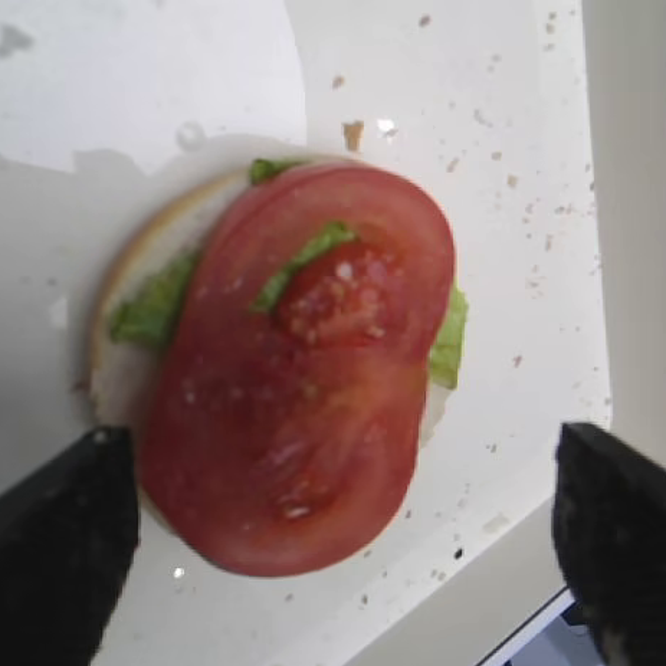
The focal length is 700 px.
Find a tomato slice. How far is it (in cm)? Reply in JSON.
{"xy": [305, 367], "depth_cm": 14.3}
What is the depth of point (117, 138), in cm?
13.8
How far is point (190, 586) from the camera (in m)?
0.18
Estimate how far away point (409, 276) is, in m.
0.15
